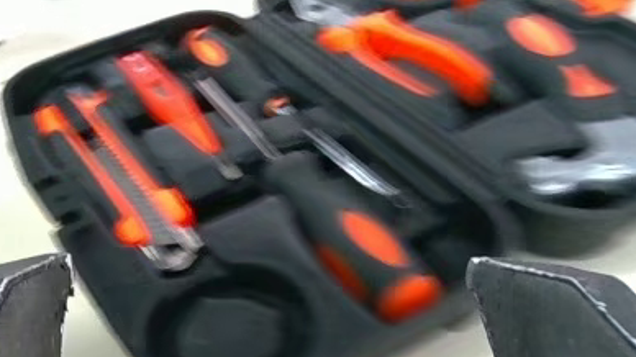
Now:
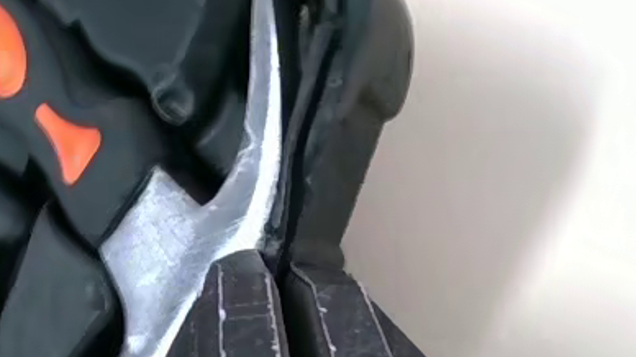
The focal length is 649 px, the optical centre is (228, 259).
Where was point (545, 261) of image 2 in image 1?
out of view
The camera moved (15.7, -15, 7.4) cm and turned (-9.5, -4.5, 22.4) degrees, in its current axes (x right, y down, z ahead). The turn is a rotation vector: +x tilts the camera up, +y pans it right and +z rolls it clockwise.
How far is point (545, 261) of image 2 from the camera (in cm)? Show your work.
Same point in image 1: out of view, so can't triangulate
Depth by eye: about 14.5 cm
